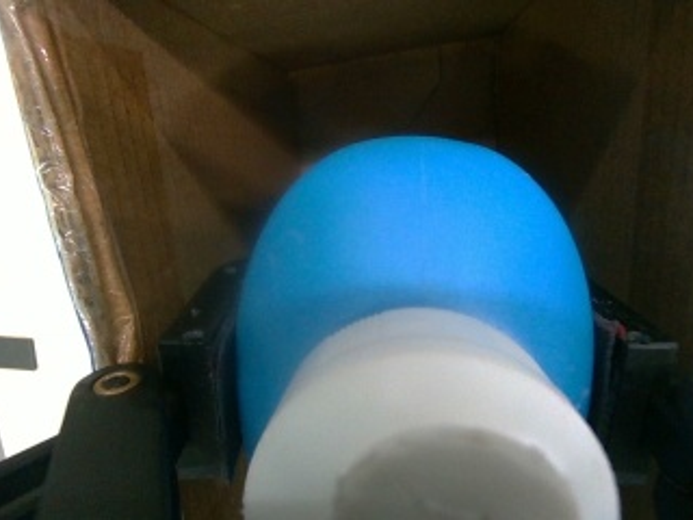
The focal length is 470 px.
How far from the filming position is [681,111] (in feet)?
0.246

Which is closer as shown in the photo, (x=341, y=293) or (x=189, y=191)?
(x=341, y=293)

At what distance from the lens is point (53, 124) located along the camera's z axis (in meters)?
0.068

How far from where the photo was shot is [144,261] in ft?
0.283

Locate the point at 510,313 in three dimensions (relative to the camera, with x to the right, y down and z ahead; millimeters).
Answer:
(25, 8, 71)

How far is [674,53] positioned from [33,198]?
0.302 metres

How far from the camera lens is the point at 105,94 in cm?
7.9

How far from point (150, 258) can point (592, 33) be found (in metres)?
0.093

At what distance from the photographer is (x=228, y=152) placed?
129mm

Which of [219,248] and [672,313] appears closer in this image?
[672,313]

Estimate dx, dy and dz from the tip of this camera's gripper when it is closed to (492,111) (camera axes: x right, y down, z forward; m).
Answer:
(0.052, -0.070, 0.084)

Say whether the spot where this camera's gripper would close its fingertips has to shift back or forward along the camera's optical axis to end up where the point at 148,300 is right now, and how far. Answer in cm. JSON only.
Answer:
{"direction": "back", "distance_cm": 4.1}

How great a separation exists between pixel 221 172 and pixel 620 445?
106 millimetres

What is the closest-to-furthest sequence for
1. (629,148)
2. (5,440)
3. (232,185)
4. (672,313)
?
(672,313) < (629,148) < (232,185) < (5,440)

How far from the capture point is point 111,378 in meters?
0.067

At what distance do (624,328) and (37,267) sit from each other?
0.309 meters

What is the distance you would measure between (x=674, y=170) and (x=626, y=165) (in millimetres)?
16

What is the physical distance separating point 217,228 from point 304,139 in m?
0.108

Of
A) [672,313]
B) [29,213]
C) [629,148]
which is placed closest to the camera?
[672,313]

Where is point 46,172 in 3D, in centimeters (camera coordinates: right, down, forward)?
(-4.5, -1.3, 6.9)

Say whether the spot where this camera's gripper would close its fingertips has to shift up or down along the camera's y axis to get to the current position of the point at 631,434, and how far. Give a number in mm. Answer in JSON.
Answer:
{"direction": "down", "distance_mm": 19}

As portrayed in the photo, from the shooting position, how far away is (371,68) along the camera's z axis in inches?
7.78

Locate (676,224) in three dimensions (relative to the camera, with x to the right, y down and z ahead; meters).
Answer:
(0.055, -0.006, 0.078)

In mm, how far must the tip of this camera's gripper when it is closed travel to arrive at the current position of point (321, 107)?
118

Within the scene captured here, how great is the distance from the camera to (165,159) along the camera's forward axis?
9.7 cm

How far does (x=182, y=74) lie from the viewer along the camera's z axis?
10.6cm

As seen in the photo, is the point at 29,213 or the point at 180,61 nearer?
the point at 180,61
